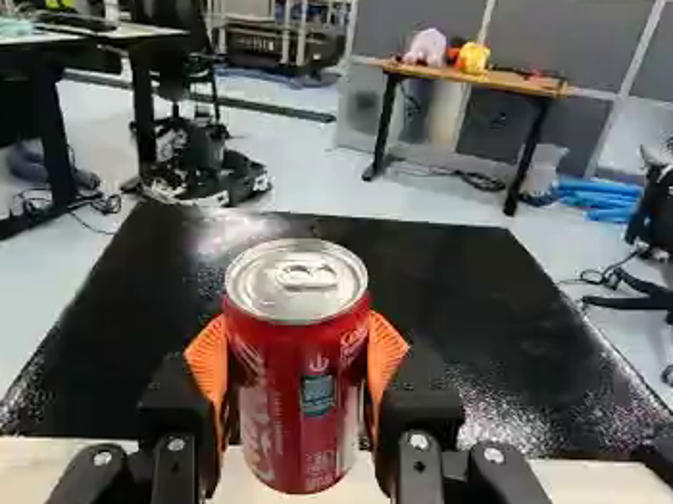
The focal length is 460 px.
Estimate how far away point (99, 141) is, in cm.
320.2
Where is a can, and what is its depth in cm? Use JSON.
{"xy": [295, 293], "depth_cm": 16.9}
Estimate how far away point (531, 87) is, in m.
2.421
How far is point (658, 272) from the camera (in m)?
2.211
